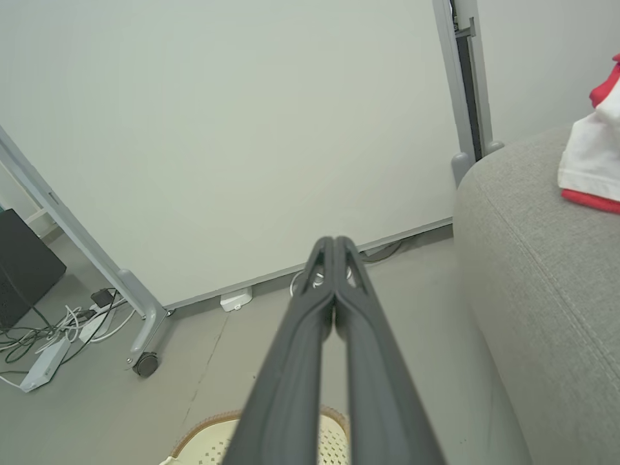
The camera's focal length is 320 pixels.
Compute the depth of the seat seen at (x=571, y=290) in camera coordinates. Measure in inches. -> 9.0 inches
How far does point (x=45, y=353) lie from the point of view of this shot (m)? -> 1.213 metres
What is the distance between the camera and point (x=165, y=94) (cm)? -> 68.6 centimetres
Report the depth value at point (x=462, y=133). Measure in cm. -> 68.4 centimetres
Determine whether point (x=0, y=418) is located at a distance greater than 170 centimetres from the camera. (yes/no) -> no
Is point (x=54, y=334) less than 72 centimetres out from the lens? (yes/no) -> no
